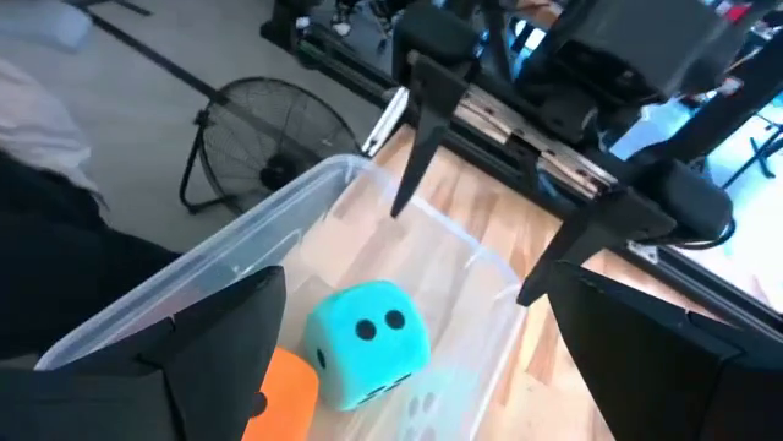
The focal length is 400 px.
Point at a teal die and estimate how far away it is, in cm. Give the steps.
Pixel: (365, 330)
Edges: (338, 292), (387, 390)
Apparent size = √((387 - 338)² + (390 - 292)²) = 110 px
Physical size ≈ 8.4 cm
Depth = focal length × physical size / apparent size = 400 × 8.4 / 110 = 30.5 cm
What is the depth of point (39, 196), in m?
0.602
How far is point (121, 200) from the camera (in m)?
1.256
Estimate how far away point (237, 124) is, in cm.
116.8
